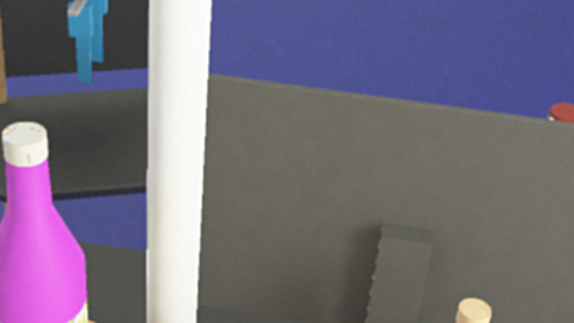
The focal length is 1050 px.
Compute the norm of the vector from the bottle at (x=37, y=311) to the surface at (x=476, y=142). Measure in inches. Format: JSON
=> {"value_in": 20.0}
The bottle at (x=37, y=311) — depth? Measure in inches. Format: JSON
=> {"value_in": 29.7}
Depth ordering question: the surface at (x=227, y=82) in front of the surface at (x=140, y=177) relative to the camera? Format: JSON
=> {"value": true}
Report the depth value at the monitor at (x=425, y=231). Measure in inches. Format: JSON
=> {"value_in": 44.8}
